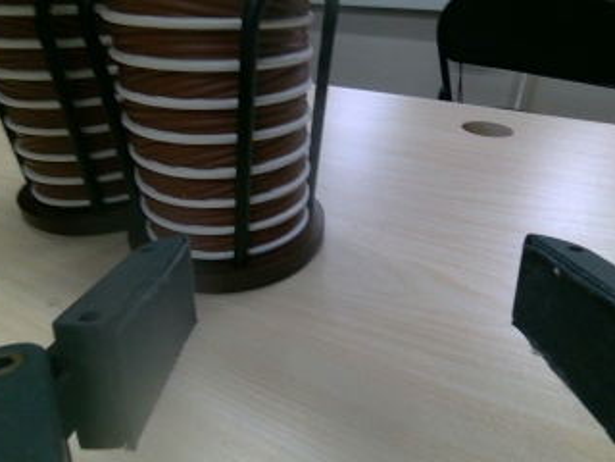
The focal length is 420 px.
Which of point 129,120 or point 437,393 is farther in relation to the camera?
point 129,120

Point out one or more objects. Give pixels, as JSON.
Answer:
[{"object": "dark wire rack", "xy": [243, 143]}]

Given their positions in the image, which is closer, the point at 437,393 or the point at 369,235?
the point at 437,393

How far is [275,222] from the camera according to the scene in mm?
202

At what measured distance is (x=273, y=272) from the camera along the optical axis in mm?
204

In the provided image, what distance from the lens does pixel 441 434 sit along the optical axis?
14.1 cm

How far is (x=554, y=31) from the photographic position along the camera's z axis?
31.81 inches

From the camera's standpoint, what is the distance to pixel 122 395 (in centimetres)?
6.8

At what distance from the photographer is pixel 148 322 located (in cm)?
7.7

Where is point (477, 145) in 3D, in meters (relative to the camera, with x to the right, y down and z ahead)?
(0.154, -0.078, 0.374)

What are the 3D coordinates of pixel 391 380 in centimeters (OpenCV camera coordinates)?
(3.2, 5.7, 15.9)

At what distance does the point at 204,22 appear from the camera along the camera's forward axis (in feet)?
0.479

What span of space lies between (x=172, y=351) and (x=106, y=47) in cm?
15.6

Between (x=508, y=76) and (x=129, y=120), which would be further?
(x=508, y=76)

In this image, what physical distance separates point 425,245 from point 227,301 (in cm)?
11.5

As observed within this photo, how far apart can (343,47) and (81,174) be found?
159.4 cm

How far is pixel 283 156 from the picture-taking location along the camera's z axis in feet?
0.622

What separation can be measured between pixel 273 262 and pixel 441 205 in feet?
0.438
